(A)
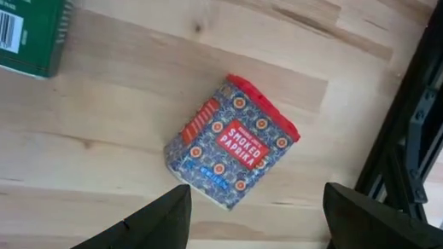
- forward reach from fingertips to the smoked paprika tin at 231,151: 9.0 cm
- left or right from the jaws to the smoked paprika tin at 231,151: left
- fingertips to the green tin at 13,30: left by 12.9 cm, up by 6.4 cm, forward by 6.2 cm
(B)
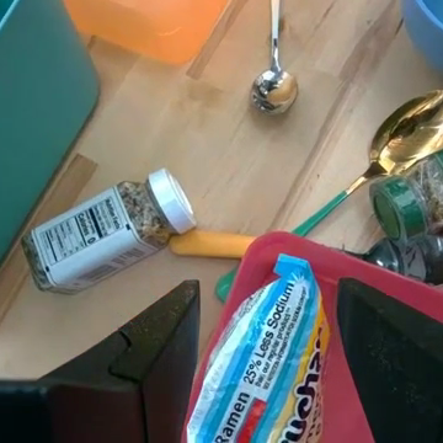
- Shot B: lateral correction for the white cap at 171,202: left
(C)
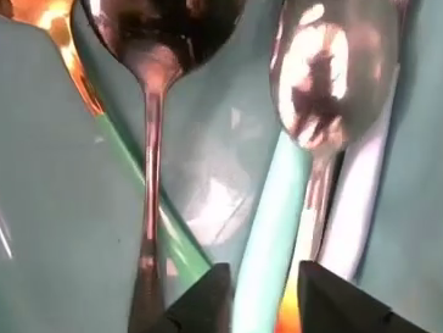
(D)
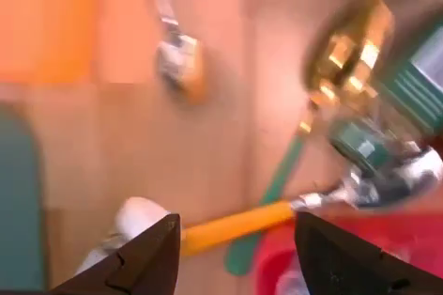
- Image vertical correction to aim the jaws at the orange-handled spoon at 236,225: down
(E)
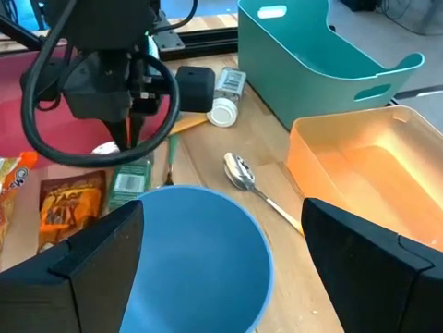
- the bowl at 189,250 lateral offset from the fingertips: left by 2.3 cm
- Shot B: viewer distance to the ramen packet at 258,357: 15.9 cm
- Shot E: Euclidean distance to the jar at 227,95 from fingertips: 36.7 cm
